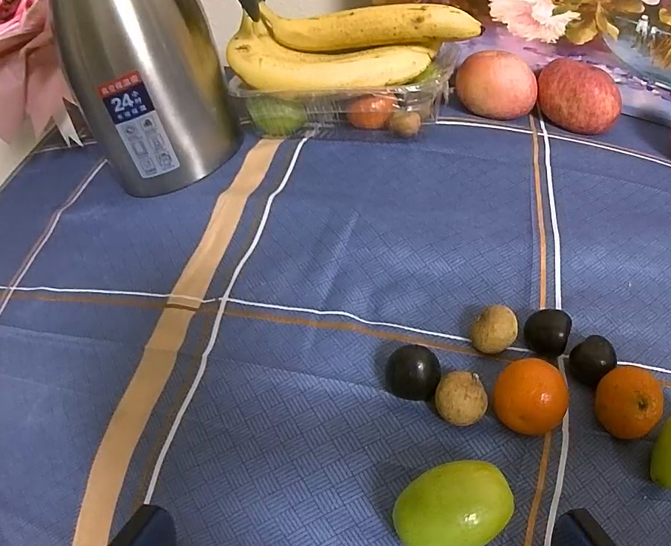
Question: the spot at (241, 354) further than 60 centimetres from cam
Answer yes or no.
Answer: No.

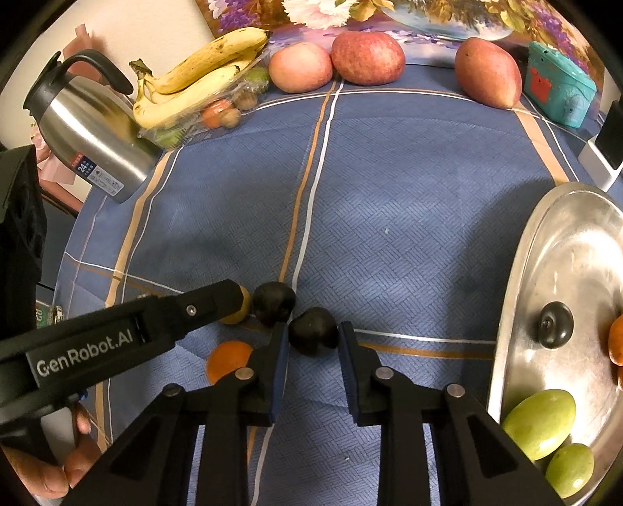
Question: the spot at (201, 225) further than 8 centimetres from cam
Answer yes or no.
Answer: Yes.

